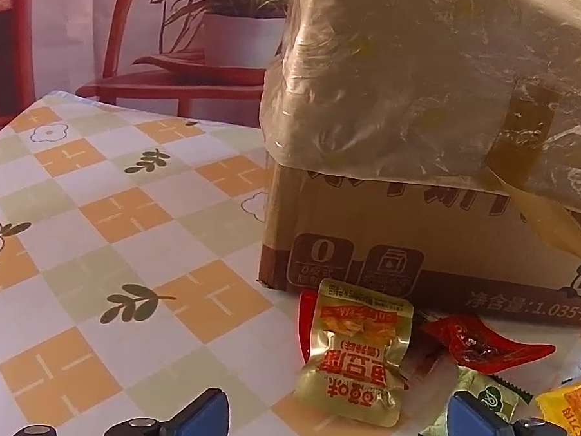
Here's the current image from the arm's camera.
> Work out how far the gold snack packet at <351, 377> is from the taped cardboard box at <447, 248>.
distance from the gold snack packet at <351, 377> to the taped cardboard box at <447, 248> is roughly 101 mm
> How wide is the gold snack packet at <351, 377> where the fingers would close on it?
The width of the gold snack packet at <351, 377> is 51 mm.
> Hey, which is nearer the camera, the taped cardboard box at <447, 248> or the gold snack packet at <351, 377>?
In the comparison between the taped cardboard box at <447, 248> and the gold snack packet at <351, 377>, the closer to the camera is the gold snack packet.
